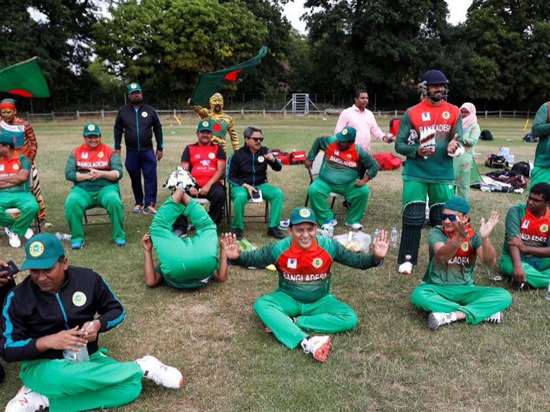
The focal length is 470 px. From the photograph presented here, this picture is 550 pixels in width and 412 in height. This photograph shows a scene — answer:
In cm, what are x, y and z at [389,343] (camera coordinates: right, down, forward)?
(104, 125, 422)

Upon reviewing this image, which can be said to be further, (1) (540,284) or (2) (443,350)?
(1) (540,284)

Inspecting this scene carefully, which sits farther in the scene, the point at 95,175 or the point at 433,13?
the point at 433,13

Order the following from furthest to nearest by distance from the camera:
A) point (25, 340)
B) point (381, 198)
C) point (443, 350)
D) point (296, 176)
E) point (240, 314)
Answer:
point (296, 176), point (381, 198), point (240, 314), point (443, 350), point (25, 340)

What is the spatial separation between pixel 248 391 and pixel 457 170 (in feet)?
19.9

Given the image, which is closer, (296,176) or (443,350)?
(443,350)

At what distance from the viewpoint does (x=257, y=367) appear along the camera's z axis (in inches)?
153

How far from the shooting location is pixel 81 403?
3.41 metres

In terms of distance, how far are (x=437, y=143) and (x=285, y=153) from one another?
9642mm

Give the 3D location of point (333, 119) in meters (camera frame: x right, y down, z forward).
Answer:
(4.63, -6.86, 37.10)

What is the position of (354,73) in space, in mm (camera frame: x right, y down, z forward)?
(7224, -12026, 42345)

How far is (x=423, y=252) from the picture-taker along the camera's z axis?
6743mm

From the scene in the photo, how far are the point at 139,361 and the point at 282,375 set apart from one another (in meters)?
1.11

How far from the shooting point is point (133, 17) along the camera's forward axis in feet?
123

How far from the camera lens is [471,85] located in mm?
42817

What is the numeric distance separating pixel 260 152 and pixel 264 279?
8.33 ft

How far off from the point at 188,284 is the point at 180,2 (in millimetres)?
37010

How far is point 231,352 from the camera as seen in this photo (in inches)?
162

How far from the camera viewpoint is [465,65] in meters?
42.5

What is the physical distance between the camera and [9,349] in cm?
324

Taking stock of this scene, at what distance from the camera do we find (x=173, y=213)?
208 inches

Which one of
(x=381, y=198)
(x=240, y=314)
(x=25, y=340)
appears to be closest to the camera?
(x=25, y=340)

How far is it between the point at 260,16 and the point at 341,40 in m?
7.86
